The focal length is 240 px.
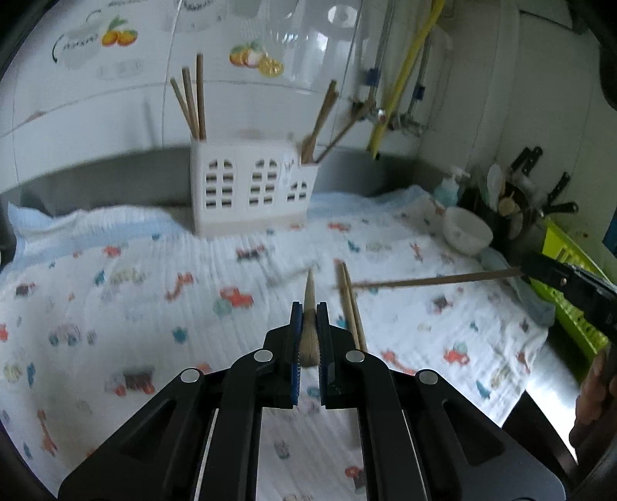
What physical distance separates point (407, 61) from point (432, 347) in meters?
0.532

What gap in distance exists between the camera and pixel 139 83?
8.68 inches

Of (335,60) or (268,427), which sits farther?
(335,60)

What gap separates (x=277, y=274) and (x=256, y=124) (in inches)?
10.57

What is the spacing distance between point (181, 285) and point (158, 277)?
1.37 inches

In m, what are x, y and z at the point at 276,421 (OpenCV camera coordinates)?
(-0.027, 0.138, 0.153)

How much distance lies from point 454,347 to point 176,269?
1.174ft

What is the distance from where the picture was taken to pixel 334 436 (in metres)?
0.149

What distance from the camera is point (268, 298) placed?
0.258 meters

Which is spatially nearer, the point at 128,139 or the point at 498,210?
the point at 128,139

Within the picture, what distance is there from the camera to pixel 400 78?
394 millimetres

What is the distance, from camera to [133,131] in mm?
264

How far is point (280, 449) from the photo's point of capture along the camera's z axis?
0.134 m

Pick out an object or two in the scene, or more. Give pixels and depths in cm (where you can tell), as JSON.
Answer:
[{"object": "yellow hose", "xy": [405, 73], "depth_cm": 38.0}, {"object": "green crate", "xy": [562, 246]}, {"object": "wooden chopstick", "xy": [309, 293]}, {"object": "blue soap bottle", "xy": [447, 193], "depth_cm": 49.7}, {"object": "white bowl", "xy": [467, 231]}]

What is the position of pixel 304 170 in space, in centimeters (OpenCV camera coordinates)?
(-0.9, -11.6, 34.1)

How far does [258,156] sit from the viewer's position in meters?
0.284

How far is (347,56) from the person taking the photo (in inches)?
13.86

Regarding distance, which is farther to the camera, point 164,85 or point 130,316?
point 164,85
